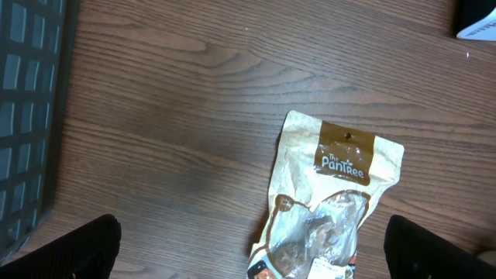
fingertip-to-beige snack pouch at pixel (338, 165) lateral offset: right: 104 millimetres
the beige snack pouch forward separation from the jaw tips along the gripper's axis: 177 millimetres
